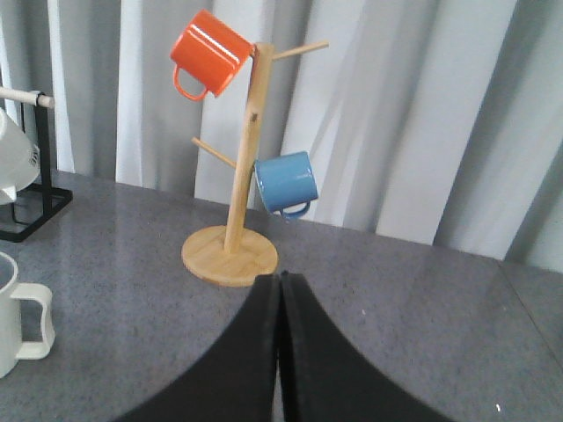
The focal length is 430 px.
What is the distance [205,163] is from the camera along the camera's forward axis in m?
0.703

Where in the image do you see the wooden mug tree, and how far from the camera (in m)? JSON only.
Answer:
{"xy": [237, 176], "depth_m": 0.534}

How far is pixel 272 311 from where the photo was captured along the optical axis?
0.302ft

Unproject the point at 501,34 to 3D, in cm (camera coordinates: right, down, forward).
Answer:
(27.5, -21.2, 55.1)

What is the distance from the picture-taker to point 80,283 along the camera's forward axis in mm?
499

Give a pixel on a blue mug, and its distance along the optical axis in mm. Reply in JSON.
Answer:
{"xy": [286, 183], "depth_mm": 518}

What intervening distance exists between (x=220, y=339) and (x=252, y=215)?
2.048ft

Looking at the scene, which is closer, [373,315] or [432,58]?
[373,315]

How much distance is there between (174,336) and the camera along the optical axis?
45.3 cm

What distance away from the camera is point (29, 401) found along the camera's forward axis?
1.200ft

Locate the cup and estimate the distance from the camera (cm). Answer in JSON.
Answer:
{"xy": [13, 312], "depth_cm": 36.2}

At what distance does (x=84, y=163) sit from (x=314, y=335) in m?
0.740

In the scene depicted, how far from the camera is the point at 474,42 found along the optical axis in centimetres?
56.1

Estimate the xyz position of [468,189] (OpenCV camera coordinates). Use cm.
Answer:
(28.2, -1.9, 66.5)

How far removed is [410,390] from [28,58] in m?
0.717

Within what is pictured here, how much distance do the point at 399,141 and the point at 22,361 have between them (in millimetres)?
538

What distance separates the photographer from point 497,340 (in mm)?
532

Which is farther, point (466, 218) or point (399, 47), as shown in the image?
point (466, 218)

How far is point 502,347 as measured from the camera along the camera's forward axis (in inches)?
20.55

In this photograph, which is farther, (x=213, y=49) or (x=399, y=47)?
(x=399, y=47)

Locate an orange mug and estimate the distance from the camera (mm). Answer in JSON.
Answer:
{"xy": [207, 54], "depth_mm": 453}
